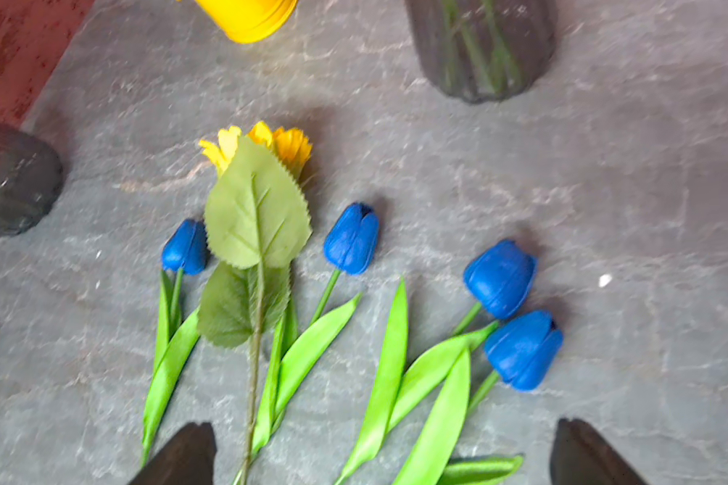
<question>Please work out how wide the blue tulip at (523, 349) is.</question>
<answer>1.6 in.</answer>
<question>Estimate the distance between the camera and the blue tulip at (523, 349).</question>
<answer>10.2 in.</answer>
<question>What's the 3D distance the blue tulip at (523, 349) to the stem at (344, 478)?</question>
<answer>5.1 in.</answer>
